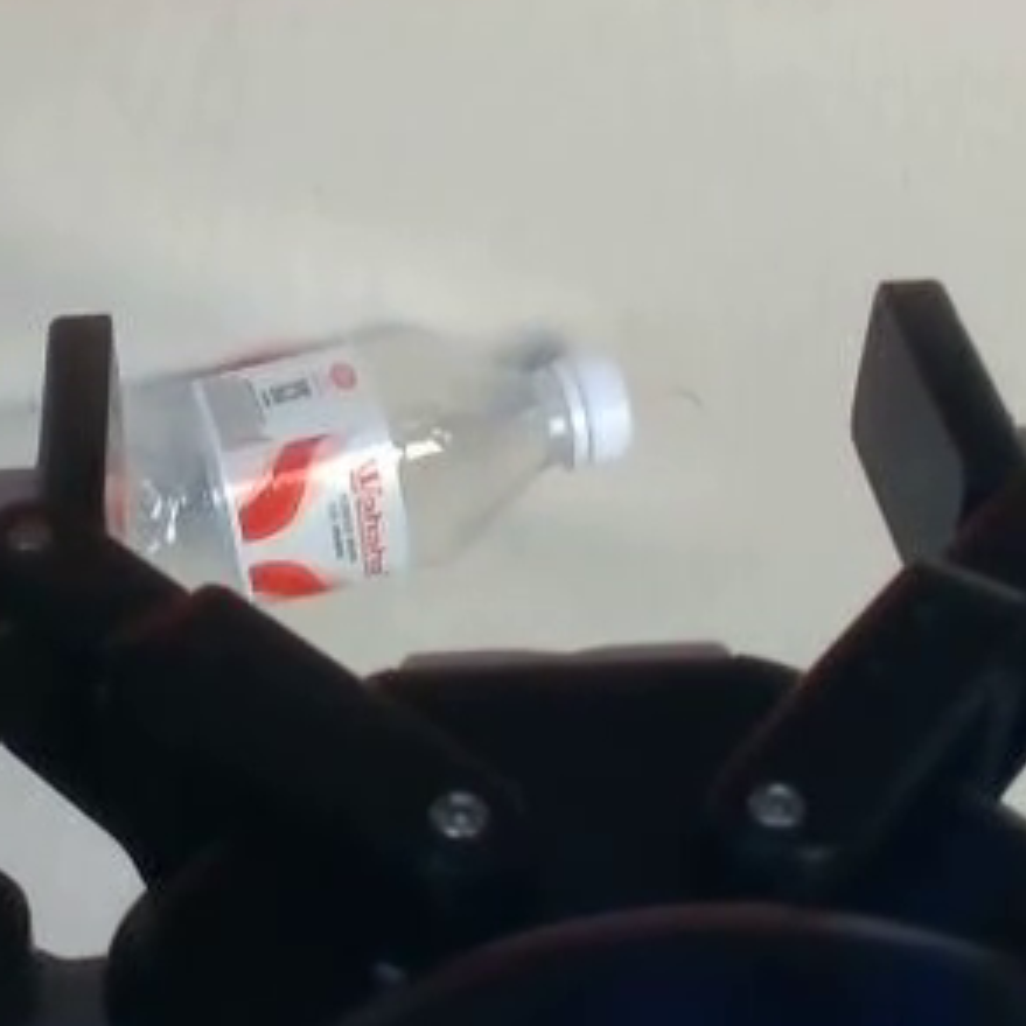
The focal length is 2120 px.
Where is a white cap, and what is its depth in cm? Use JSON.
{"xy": [590, 383], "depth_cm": 60.5}
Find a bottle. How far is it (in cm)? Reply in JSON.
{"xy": [334, 467], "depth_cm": 58.2}
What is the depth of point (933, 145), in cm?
61.8
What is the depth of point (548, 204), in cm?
60.7
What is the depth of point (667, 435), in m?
0.675
